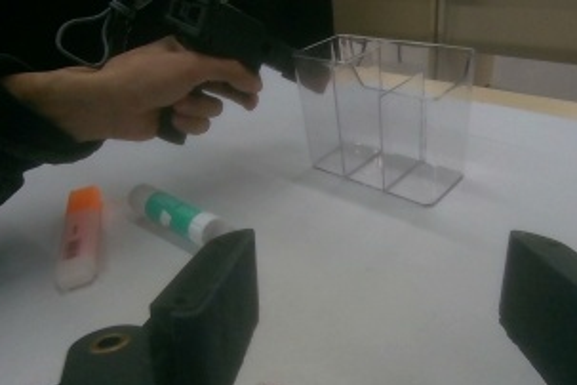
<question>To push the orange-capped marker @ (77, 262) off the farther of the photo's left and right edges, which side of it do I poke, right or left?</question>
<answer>left</answer>
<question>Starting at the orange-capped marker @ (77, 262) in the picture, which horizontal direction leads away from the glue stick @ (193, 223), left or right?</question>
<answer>left</answer>
